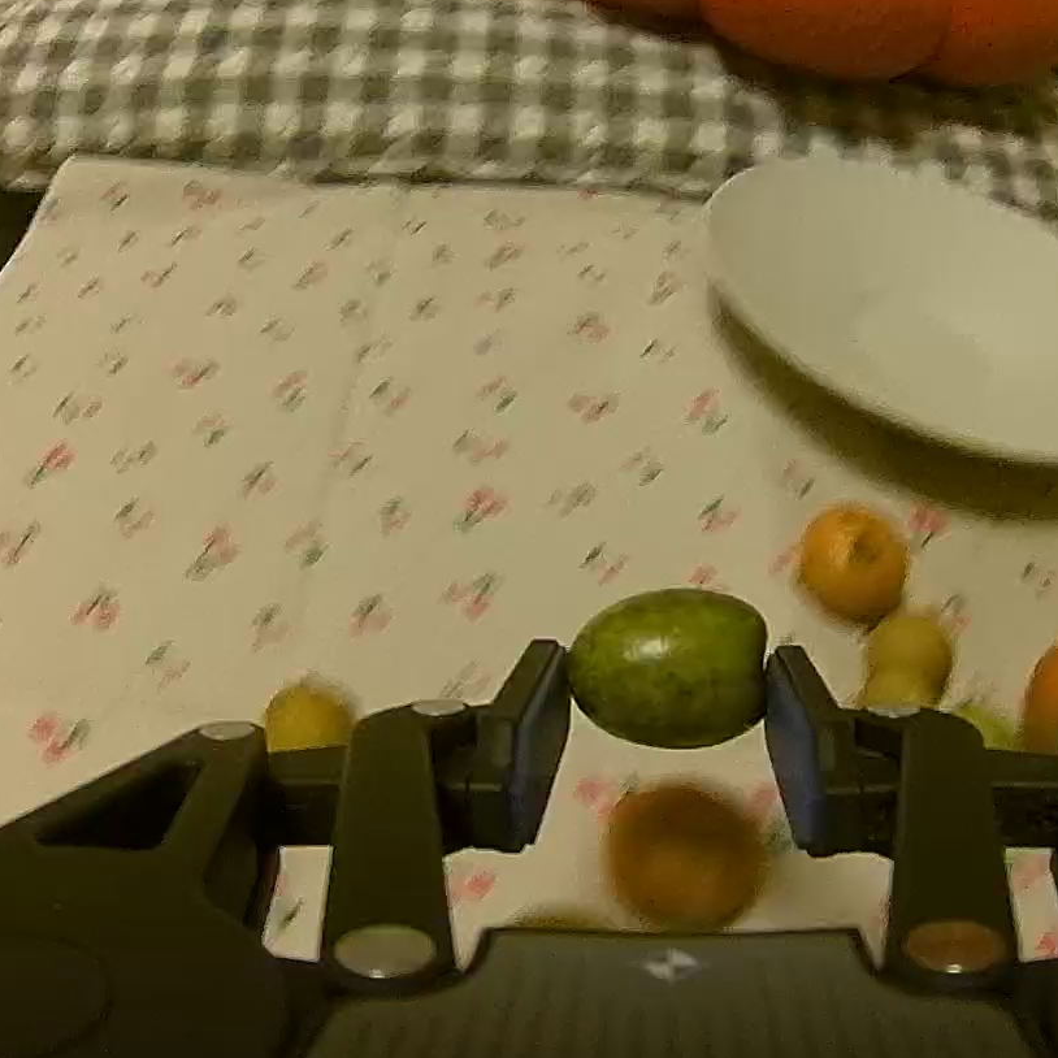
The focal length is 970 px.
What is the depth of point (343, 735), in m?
0.221
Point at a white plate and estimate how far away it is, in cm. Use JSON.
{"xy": [937, 307], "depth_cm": 43.5}
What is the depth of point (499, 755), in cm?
10.8
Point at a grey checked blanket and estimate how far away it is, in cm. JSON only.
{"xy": [389, 37], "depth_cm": 45.6}
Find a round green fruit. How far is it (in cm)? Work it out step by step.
Location: (663, 670)
Opposite edges: (667, 590), (667, 748)
Size in pixels = 748 − 590 = 158 px
True size ≈ 2.5 cm
Depth = focal length × true size ÷ size in pixels = 970 × 2.5 ÷ 158 = 15.3 cm
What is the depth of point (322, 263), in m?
0.400
